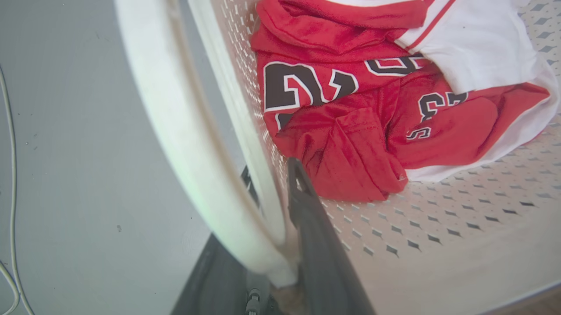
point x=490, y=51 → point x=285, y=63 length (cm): 19.2
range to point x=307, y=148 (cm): 23.0
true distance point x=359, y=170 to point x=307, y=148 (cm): 5.7
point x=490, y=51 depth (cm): 18.9
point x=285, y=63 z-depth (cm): 21.5
